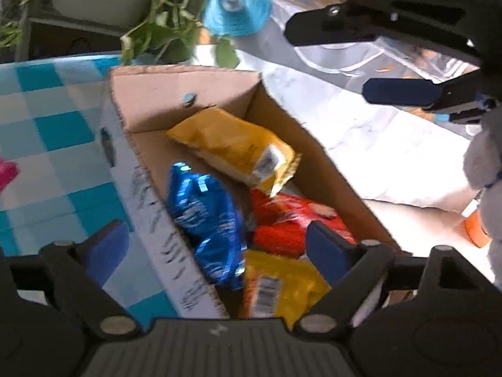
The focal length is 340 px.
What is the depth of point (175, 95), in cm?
33.6
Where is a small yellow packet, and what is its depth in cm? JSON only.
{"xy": [243, 149], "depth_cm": 31.1}
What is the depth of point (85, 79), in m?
0.409
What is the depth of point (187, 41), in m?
0.435
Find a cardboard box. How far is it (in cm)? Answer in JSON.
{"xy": [147, 100], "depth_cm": 31.8}
